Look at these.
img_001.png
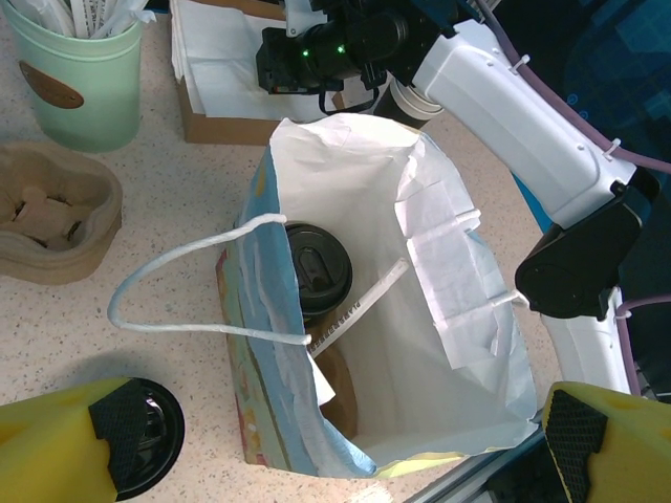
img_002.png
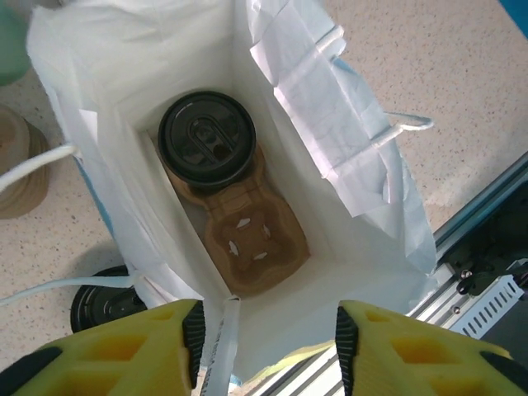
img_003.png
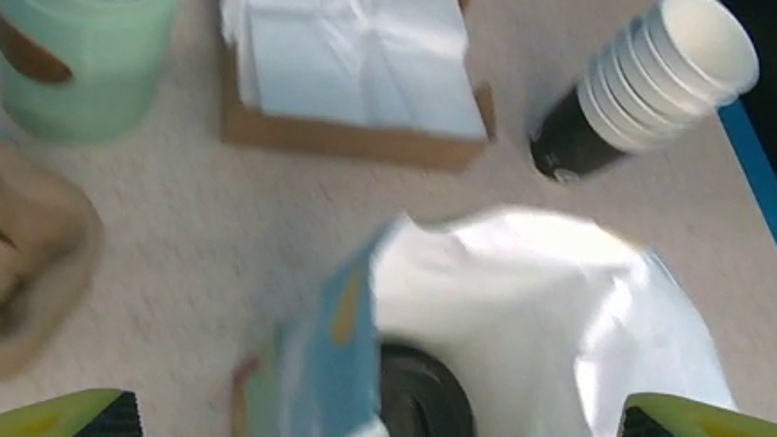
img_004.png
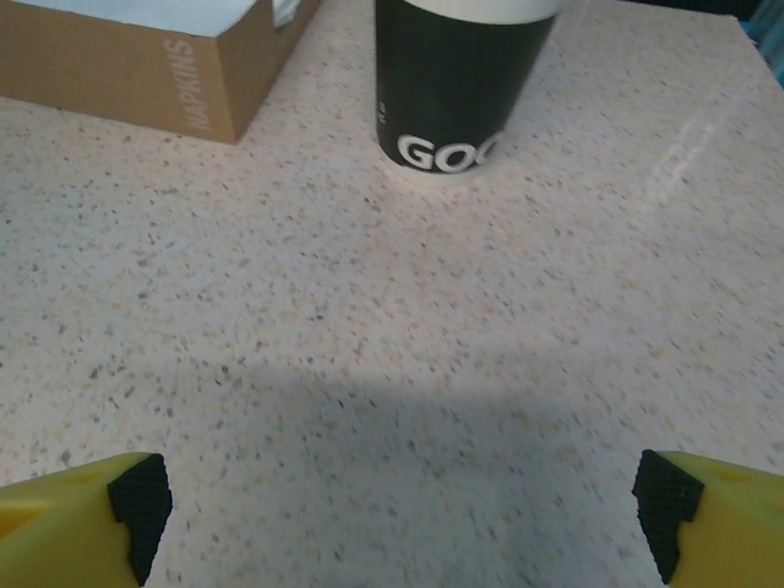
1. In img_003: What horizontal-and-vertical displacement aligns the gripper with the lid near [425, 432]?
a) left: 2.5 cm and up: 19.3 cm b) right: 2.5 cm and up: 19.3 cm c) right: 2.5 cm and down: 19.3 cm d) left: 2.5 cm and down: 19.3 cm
c) right: 2.5 cm and down: 19.3 cm
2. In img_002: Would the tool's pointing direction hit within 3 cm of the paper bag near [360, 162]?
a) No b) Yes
a) No
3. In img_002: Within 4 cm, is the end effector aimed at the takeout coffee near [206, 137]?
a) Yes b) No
b) No
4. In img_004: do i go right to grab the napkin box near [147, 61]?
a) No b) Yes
a) No
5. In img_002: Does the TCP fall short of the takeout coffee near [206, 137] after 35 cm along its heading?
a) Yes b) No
b) No
